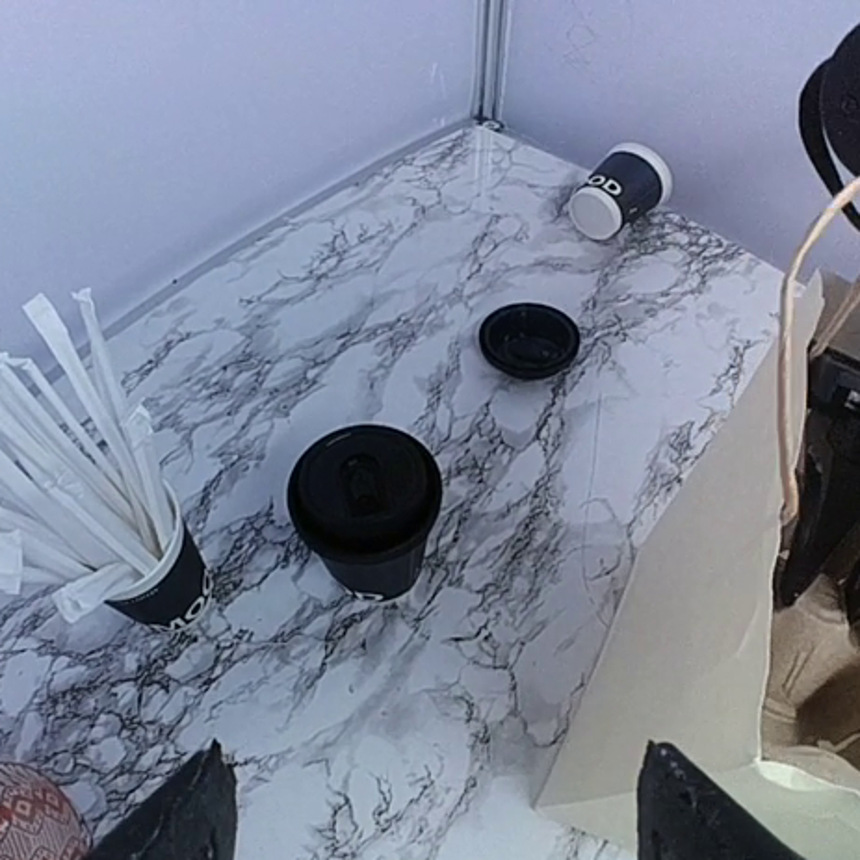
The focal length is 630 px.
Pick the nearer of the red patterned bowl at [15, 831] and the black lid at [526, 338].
In the depth comparison of the red patterned bowl at [15, 831] and the black lid at [526, 338], the closer one is the red patterned bowl.
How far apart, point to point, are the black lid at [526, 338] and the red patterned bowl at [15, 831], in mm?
In the real scene, the black lid at [526, 338] and the red patterned bowl at [15, 831] are separated by 579 millimeters, point to point.
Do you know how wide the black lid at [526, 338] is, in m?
The width of the black lid at [526, 338] is 0.087 meters.
